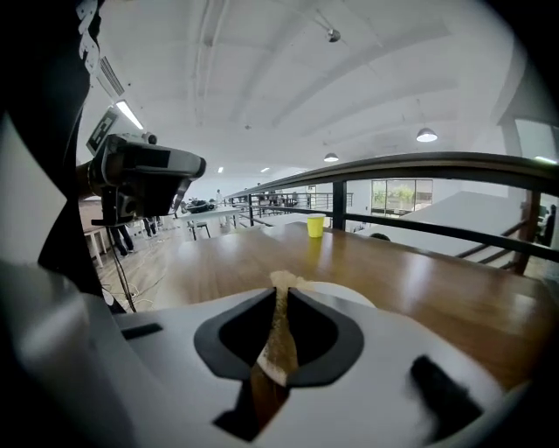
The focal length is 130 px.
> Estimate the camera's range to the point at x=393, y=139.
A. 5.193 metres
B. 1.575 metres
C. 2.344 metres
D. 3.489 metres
D. 3.489 metres
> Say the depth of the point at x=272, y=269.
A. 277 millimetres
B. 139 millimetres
A. 277 millimetres
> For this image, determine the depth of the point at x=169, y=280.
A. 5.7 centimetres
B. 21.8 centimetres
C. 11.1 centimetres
B. 21.8 centimetres
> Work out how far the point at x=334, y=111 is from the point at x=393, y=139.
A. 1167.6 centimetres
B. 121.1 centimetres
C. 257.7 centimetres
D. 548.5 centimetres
C. 257.7 centimetres
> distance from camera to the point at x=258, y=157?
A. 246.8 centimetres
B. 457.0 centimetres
B. 457.0 centimetres
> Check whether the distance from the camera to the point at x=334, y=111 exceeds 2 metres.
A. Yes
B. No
A. Yes
